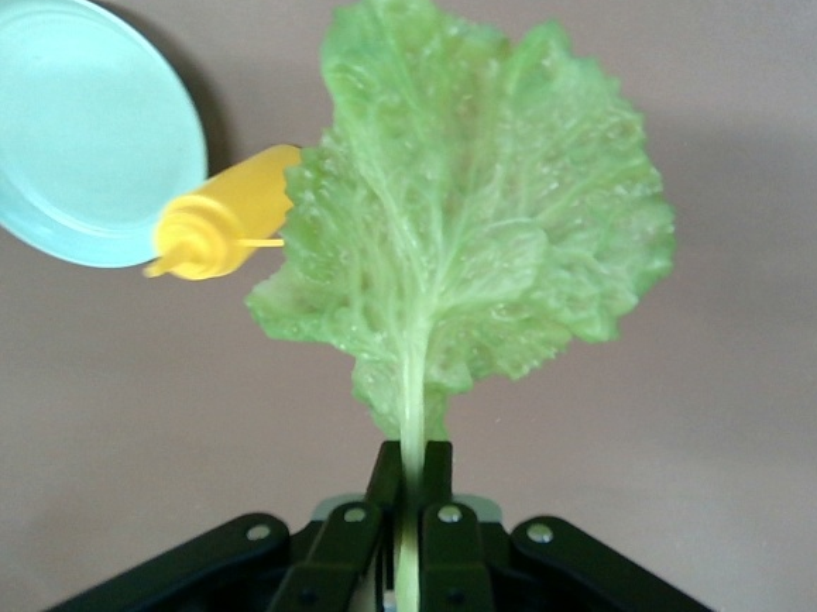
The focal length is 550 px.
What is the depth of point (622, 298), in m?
0.150
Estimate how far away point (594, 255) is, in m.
0.148
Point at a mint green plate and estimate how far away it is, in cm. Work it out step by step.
Position in the image: (102, 133)
Edge pixels: (103, 9), (103, 265)
Size in pixels = 265 − 9 = 256 px
Actual size ≈ 19.2 cm
Distance from the camera = focal length × actual size ÷ size in pixels = 550 × 19.2 ÷ 256 = 41.2 cm
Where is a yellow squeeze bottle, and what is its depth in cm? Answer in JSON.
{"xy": [212, 227], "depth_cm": 27.5}
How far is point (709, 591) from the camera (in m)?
0.583
